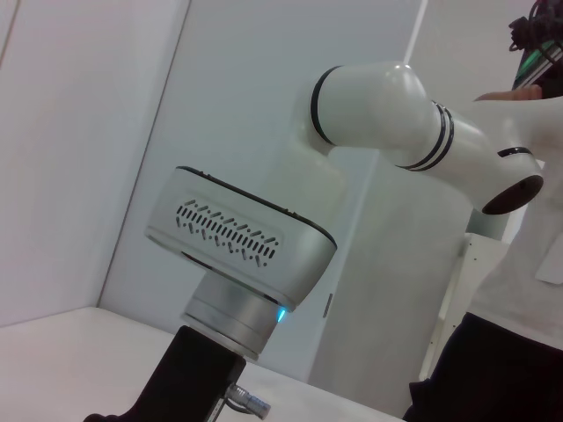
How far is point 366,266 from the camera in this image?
1.987 meters

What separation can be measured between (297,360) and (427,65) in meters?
1.323

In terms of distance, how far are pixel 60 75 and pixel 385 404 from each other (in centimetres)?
171.2

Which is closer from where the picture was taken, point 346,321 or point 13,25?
point 13,25

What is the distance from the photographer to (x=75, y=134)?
766 mm

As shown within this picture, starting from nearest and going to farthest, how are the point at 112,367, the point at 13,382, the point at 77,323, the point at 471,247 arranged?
the point at 13,382 → the point at 112,367 → the point at 77,323 → the point at 471,247

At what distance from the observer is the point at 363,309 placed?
78.37 inches

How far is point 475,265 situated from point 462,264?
4.6cm

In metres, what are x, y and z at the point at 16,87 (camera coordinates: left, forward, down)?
(0.302, 0.630, -0.147)

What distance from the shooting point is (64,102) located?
0.724m

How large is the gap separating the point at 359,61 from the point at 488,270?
4.268 feet

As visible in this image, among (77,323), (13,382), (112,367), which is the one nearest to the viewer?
(13,382)

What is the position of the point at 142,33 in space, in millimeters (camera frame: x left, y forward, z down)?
(211, 859, -287)

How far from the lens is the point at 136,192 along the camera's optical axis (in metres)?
0.979

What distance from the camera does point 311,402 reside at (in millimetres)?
819

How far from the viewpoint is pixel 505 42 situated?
1.838 m

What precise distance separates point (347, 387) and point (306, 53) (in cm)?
142.3

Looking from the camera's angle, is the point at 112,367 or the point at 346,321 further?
the point at 346,321

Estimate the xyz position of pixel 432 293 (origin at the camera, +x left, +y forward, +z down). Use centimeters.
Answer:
(-57.6, 198.6, 29.4)

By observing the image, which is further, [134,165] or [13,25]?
[134,165]

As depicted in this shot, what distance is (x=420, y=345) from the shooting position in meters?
1.989

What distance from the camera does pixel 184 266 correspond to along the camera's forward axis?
37.69 inches

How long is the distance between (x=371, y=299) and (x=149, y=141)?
1.251 m
